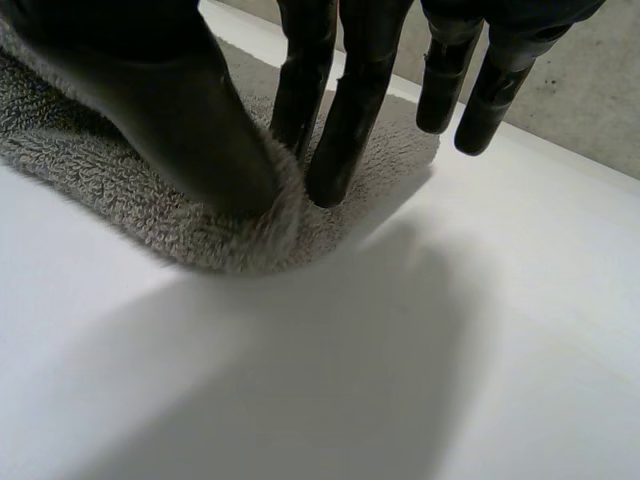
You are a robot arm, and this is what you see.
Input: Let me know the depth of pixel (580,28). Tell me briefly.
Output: Pixel (580,28) sits about 54.6 cm away.
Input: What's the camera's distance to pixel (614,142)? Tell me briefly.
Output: Around 55.8 cm.
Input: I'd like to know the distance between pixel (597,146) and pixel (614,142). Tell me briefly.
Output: The distance is about 2.0 cm.
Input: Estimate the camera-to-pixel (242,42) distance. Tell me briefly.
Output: Somewhere near 66.1 cm.
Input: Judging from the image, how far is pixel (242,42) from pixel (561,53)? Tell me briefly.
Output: Around 49.3 cm, point to point.
